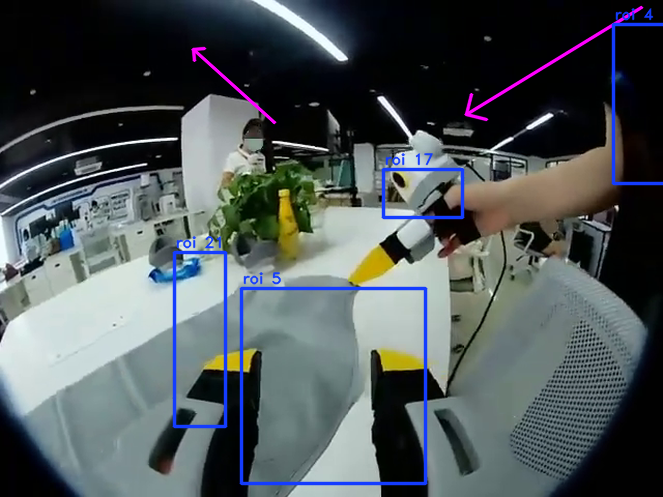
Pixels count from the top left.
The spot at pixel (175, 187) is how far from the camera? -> About 447.7 centimeters
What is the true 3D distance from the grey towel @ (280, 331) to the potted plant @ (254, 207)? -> About 39.7 centimeters
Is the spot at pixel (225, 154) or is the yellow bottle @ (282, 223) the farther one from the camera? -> The spot at pixel (225, 154)
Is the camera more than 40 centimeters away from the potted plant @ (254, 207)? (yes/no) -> Yes
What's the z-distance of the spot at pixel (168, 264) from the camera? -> About 51.9 centimeters
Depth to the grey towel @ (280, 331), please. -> About 33.7 centimeters
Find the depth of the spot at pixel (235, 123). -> About 292.4 centimeters
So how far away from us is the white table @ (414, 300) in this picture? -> About 40.1 centimeters
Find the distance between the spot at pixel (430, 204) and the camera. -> About 20.0 centimeters
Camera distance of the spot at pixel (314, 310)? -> About 39.1 centimeters
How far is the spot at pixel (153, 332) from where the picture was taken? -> About 30.7 centimeters
